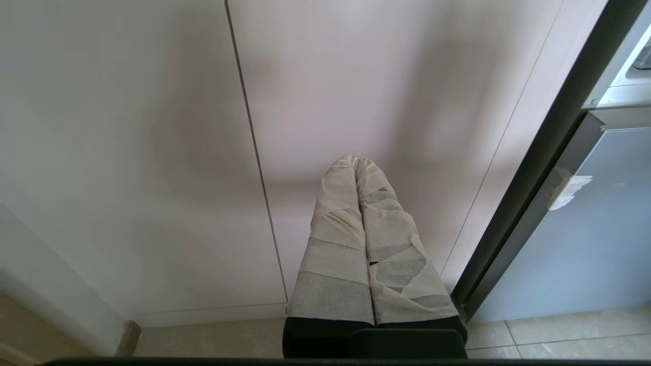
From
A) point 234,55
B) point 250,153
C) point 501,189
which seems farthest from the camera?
point 501,189

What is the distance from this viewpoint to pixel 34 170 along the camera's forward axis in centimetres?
56.6

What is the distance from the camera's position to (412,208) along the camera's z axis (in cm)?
75.3

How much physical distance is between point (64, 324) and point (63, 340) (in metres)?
0.039

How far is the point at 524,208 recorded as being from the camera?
74.2cm

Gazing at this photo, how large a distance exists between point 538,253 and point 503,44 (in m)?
0.531

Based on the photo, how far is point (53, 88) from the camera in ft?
1.554

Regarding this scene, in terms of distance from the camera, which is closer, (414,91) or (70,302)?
(414,91)

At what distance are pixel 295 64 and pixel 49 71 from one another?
0.332 m

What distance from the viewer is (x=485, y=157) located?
2.166 feet

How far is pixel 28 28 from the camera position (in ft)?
1.375

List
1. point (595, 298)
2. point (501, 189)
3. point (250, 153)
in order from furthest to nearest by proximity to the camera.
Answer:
point (595, 298) → point (501, 189) → point (250, 153)

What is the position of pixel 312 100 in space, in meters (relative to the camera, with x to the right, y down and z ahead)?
(-0.011, -0.136, 0.533)

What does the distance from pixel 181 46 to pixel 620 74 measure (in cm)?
67.8

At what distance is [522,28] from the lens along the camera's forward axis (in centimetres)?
47.9

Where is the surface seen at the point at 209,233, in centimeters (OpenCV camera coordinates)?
(-24.3, 10.5, 73.9)

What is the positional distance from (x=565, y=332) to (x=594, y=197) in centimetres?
67.4

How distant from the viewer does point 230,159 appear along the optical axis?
601mm

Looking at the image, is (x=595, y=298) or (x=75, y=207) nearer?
(x=75, y=207)

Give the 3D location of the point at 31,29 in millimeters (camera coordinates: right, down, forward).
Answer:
(-354, -192, 419)

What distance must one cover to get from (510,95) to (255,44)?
0.427 m

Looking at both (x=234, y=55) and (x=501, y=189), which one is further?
(x=501, y=189)

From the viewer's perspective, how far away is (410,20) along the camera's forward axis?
458mm
